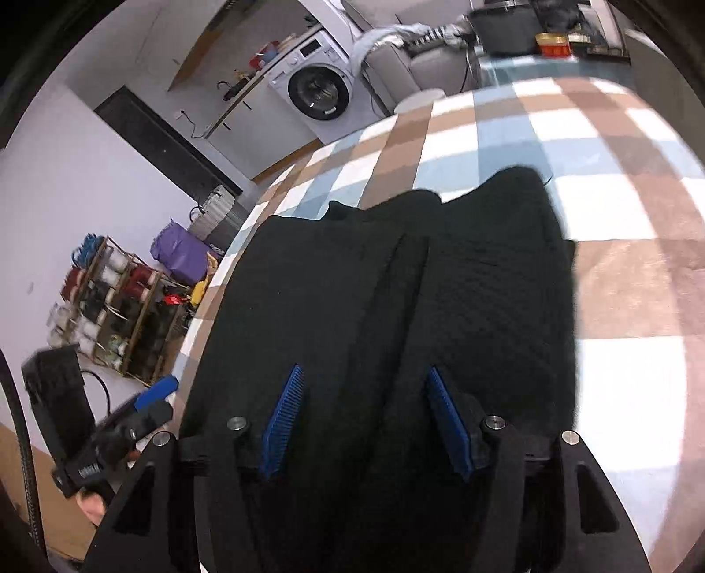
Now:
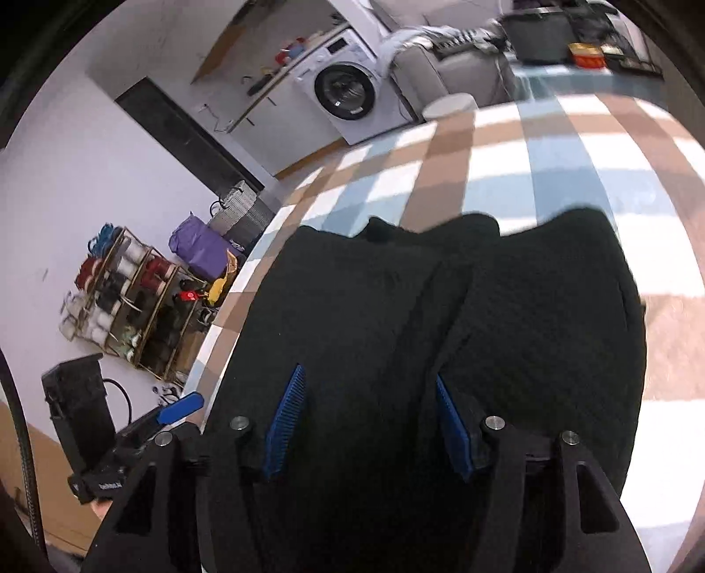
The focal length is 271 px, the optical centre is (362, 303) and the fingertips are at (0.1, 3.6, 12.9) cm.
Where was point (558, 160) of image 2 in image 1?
[503, 137]
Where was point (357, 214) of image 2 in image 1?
[322, 202]
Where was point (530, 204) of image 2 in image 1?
[475, 177]
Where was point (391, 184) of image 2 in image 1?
[353, 173]
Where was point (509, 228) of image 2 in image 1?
[450, 197]
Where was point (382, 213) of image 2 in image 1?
[343, 198]
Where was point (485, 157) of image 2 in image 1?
[438, 141]
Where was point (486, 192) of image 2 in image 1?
[436, 171]
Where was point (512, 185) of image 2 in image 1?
[460, 162]
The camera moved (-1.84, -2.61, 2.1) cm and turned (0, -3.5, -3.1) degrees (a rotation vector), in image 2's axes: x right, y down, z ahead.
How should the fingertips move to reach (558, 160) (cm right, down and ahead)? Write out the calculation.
Match in image 1: (503, 137)
Lens distortion: too large to triangulate
Depth by eye ~ 17.7 cm
Right of the camera ~ 18.4 cm
Down from the camera ~ -13.5 cm
Offset = (right, down, depth) - fingertips = (18.4, -13.5, 17.7) - (0.1, 3.6, 12.9) = (18.3, -17.1, 4.8) cm
Between the fingers? no
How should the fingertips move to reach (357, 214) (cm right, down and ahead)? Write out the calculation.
Match in image 1: (322, 202)
Lens distortion: too large to triangulate
Depth by eye ~ 31.6 cm
Right of the camera ~ -0.6 cm
Down from the camera ~ -10.9 cm
Offset = (right, down, depth) - fingertips = (-0.6, -10.9, 31.6) - (0.1, 3.6, 12.9) = (-0.7, -14.5, 18.7) cm
Between the fingers? no
